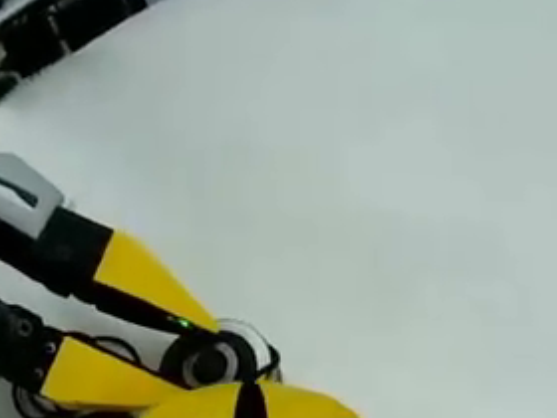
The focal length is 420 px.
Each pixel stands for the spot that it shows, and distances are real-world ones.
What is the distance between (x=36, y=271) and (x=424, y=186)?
175 mm

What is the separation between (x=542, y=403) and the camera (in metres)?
0.114

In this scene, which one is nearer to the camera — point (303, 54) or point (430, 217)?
point (430, 217)

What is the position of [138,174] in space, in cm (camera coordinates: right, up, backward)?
(-9.1, 2.2, -26.4)

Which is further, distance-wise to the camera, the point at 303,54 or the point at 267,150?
the point at 303,54

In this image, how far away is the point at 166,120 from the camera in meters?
0.306

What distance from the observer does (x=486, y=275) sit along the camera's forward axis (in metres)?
0.156

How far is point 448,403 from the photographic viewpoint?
126mm

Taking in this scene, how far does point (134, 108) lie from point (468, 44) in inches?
11.03

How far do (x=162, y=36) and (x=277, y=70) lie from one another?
21.9 cm

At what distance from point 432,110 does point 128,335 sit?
0.686ft

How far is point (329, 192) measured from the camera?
213mm

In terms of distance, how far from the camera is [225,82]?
0.327 metres

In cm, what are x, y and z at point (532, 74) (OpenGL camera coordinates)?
(17.8, 8.8, -24.4)

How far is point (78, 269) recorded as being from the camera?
0.416ft

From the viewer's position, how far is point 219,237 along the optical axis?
207mm

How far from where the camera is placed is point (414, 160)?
0.214m

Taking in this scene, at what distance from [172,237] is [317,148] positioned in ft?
0.314

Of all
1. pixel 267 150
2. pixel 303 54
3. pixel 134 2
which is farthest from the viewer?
pixel 134 2

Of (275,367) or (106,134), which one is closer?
(275,367)

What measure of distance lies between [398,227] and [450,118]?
91 mm

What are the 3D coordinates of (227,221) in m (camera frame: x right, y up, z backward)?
(-0.026, -0.007, -0.214)

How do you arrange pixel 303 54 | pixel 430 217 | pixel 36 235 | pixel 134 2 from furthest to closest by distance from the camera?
pixel 134 2
pixel 303 54
pixel 430 217
pixel 36 235
